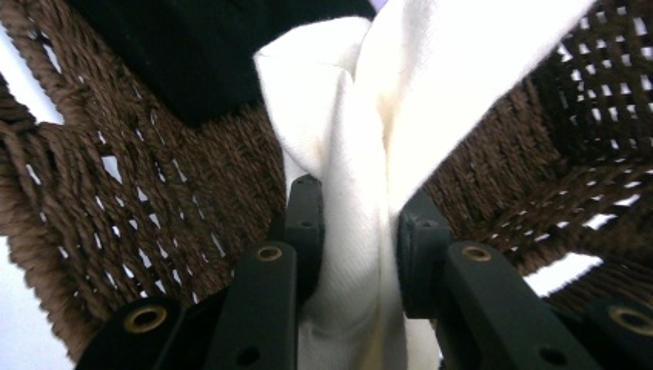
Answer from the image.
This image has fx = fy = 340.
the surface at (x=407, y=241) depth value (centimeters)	8.0
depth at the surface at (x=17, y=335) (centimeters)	20.2
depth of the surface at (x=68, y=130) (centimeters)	13.0
